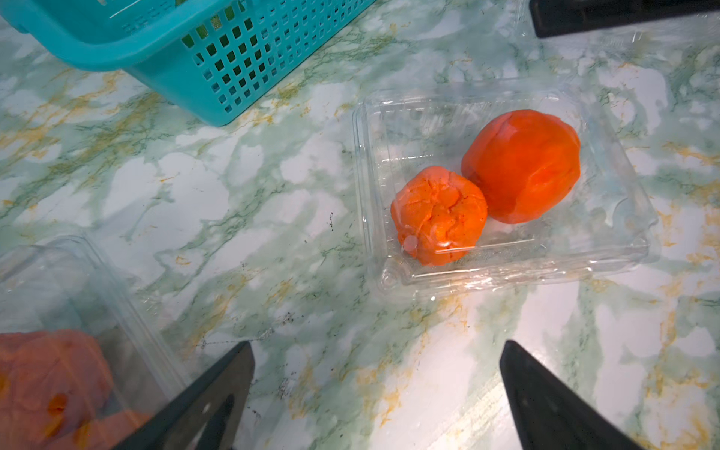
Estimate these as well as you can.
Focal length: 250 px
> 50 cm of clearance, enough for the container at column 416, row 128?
yes
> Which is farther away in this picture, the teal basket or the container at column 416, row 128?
The container is more distant.
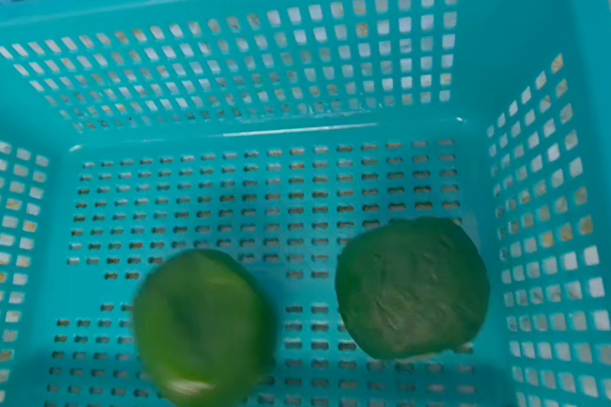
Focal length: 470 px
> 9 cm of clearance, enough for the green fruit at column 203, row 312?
yes
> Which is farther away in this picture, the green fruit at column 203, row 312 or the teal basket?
The teal basket is more distant.
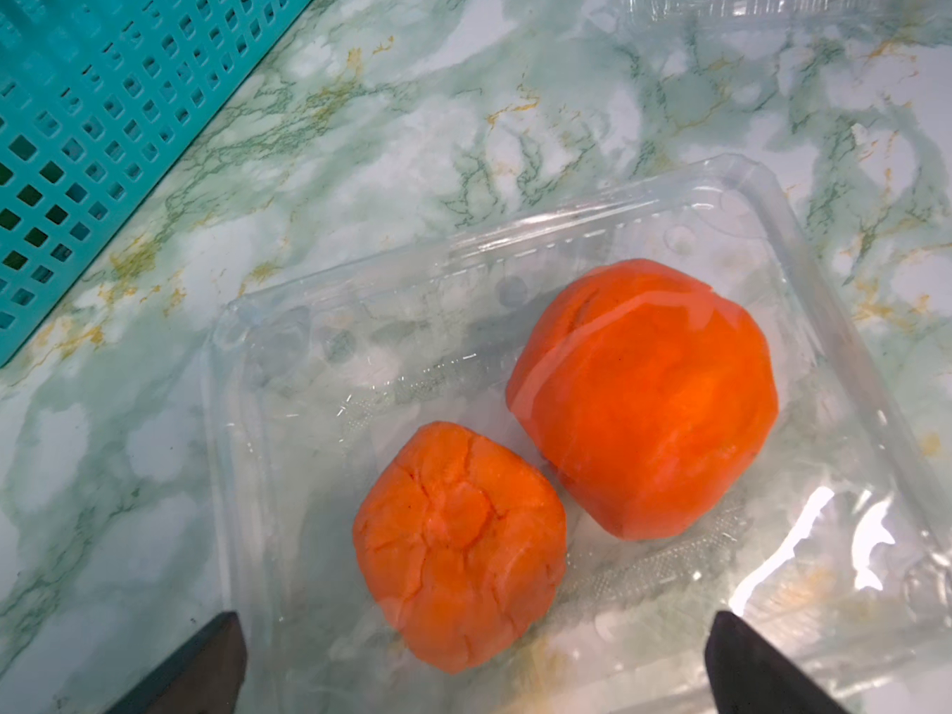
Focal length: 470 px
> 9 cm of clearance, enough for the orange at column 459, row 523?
yes
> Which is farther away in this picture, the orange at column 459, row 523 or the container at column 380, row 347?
The container is more distant.
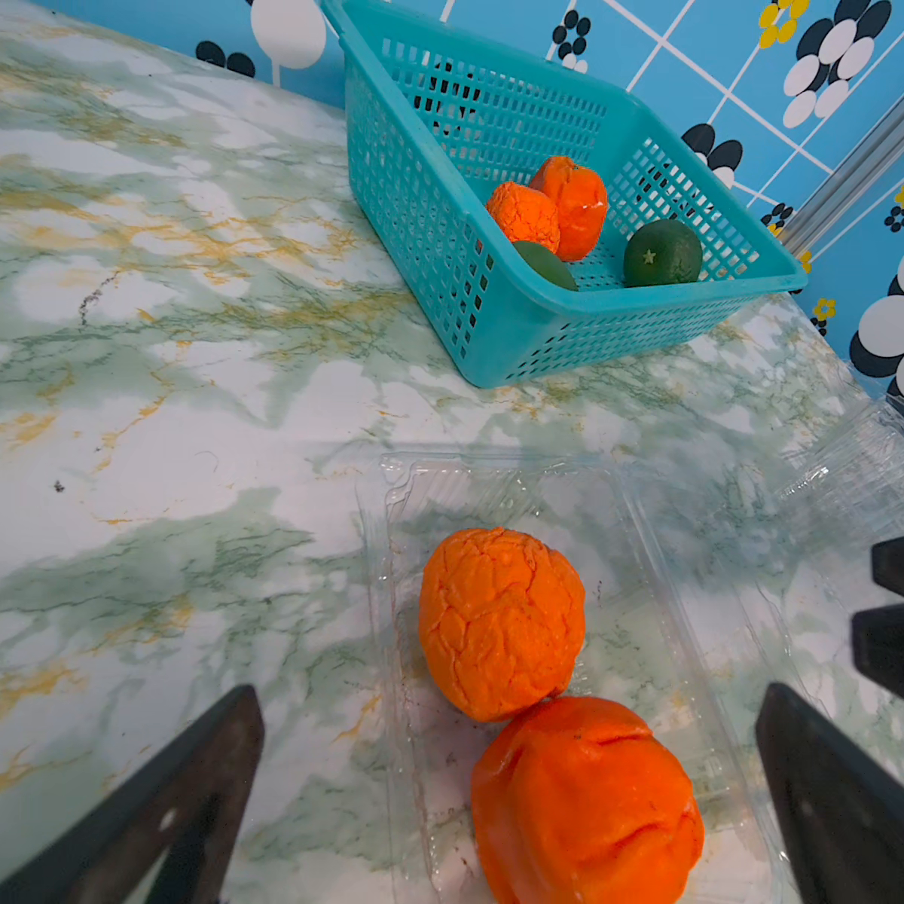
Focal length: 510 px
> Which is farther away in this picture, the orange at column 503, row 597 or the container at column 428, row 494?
The container is more distant.
